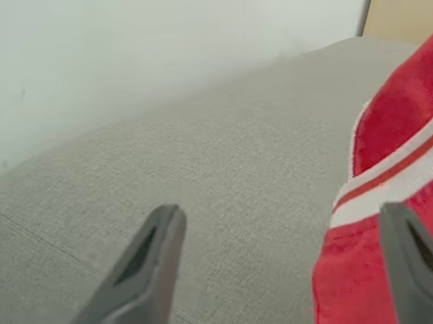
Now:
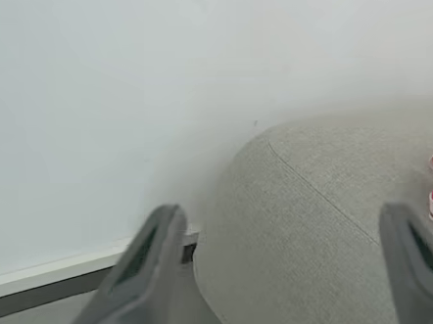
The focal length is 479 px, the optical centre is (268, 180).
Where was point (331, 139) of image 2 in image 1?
[63, 174]
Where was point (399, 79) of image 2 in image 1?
[166, 73]
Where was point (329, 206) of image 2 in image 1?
[66, 257]
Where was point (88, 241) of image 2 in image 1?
out of view
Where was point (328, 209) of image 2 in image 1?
[65, 262]
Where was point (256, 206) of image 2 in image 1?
out of view
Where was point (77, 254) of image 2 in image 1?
out of view
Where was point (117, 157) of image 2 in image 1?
out of view
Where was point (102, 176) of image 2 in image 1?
out of view
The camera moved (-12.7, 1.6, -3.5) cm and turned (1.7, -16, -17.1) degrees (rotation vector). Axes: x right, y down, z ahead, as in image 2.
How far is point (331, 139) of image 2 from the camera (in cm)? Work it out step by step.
In image 1: (63, 174)
Lens distortion: small
With the camera's turn undone = (63, 174) rotated by (-1.7, 16, 17.1) degrees = (214, 151)
Shift in x = 214 − 331 = -117 px
Pixels from centre = 214 − 268 = -54 px
Depth = (focal length × move right − pixels from centre × move ahead) ÷ shift = (479 × (-12.7) − (-54) × (-3.5)) ÷ (-117) = (-6083.3 − 189) ÷ (-117) = -6272.3 ÷ (-117) = 53.6 cm
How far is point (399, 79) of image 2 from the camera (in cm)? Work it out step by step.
In image 1: (166, 73)
Lens distortion: small
With the camera's turn undone = (166, 73) rotated by (-1.7, 16, 17.1) degrees = (333, 84)
Shift in x = 333 − 399 = -66 px
Pixels from centre = 333 − 268 = 65 px
Depth = (focal length × move right − pixels from centre × move ahead) ÷ shift = (479 × (-12.7) − 65 × (-3.5)) ÷ (-66) = (-6083.3 − (-227.5)) ÷ (-66) = -5855.8 ÷ (-66) = 88.7 cm
